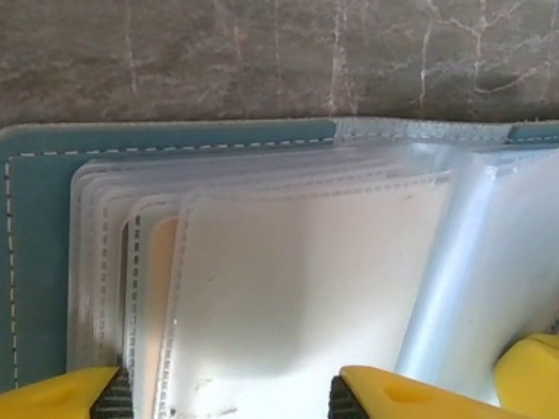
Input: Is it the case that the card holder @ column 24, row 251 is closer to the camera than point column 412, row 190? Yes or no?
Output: yes
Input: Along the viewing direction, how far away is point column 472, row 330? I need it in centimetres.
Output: approx. 14.5 centimetres
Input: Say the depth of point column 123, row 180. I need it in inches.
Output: approx. 3.2 inches
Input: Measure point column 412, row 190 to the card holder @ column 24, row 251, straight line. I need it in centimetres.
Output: approx. 6.6 centimetres
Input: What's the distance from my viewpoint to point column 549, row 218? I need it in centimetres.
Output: approx. 13.8 centimetres
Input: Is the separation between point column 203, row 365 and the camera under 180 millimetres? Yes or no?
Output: yes
